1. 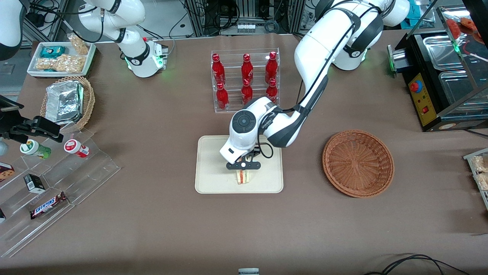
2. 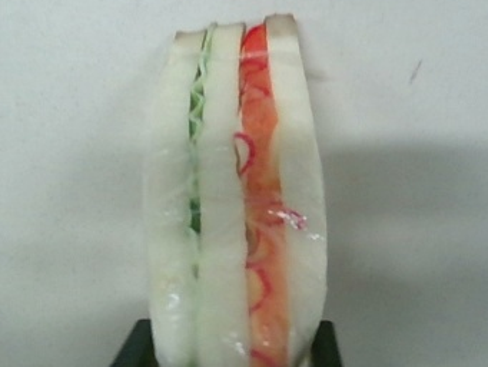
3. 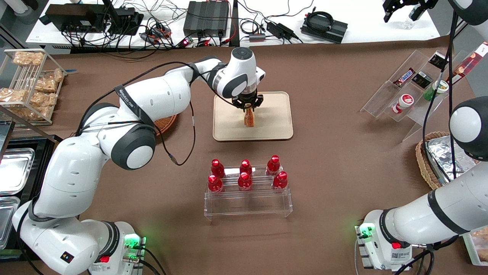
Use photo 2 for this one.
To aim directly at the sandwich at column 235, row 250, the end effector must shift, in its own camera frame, up.
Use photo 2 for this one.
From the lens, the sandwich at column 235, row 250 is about 14.2 centimetres away.
